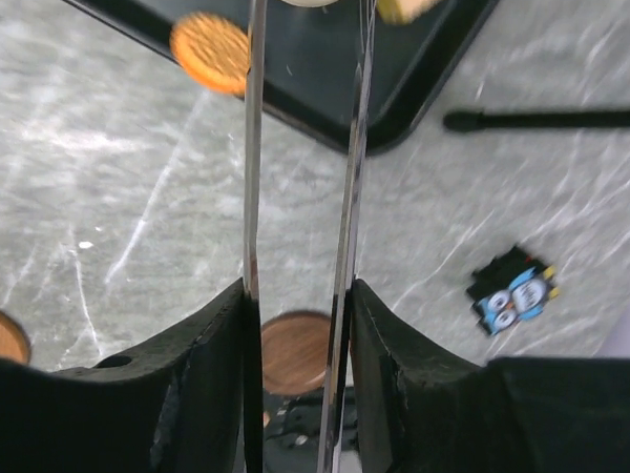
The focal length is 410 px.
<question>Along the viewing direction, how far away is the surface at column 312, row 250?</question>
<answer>0.318 m</answer>
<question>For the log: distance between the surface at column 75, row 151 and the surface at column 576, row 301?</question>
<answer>0.456 m</answer>
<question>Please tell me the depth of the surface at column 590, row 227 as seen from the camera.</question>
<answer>0.369 m</answer>
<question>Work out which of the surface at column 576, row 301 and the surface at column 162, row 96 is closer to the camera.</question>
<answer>the surface at column 162, row 96</answer>
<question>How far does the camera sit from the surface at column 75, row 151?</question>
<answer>0.250 m</answer>
